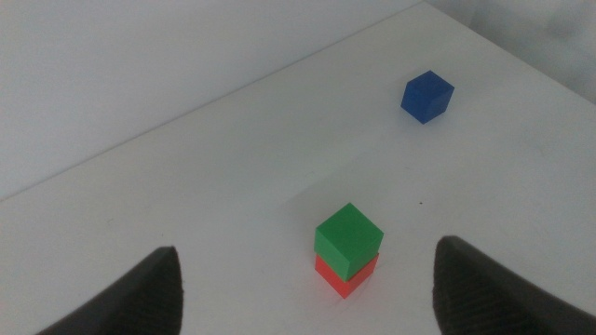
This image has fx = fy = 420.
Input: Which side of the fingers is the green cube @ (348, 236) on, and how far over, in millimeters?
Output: Probably 45 millimeters to the right.
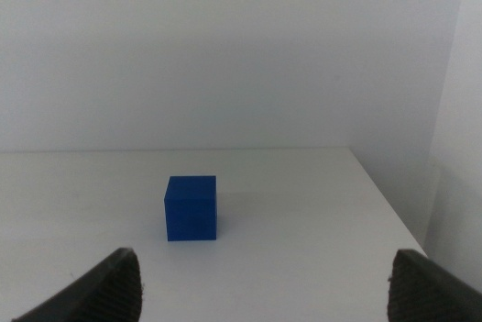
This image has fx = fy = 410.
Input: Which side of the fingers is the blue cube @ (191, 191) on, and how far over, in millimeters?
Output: Probably 60 millimeters to the left.
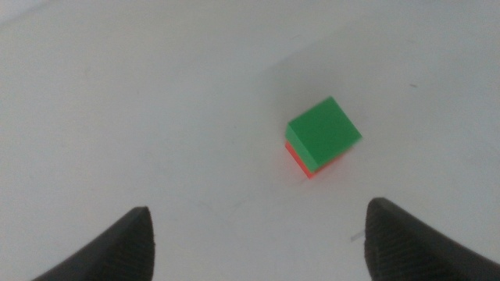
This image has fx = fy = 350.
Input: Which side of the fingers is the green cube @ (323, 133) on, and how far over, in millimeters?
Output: Probably 59 millimeters to the right.
